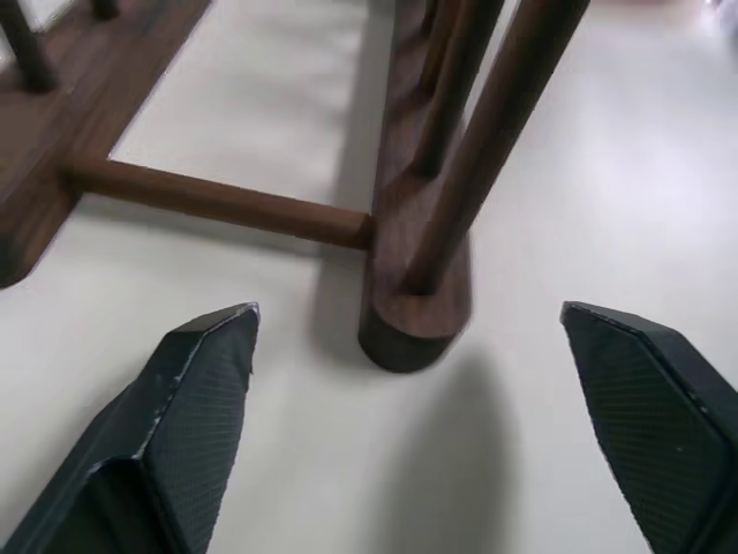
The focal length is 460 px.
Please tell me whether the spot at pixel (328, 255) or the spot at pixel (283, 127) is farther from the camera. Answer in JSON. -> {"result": "spot at pixel (283, 127)"}
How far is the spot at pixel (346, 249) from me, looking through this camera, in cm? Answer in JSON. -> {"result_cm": 13.0}
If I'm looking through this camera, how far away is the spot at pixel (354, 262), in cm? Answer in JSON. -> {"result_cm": 12.9}
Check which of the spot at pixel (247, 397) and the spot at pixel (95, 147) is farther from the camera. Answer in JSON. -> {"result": "spot at pixel (95, 147)"}
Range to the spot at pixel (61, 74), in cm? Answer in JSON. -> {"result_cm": 13.1}
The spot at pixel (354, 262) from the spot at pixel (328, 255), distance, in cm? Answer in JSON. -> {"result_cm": 0.8}
